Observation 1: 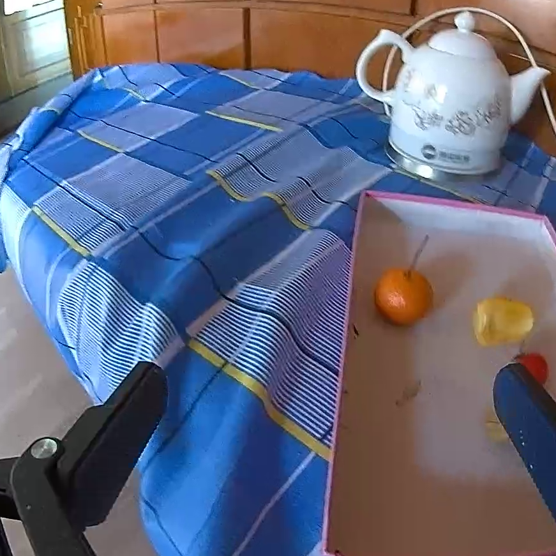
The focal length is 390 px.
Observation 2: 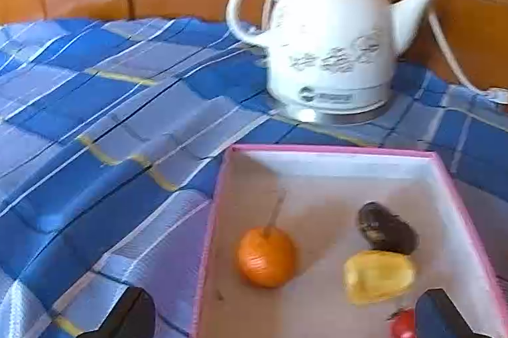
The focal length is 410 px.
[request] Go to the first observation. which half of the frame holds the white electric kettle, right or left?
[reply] right
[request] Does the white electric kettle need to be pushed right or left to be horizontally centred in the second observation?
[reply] left
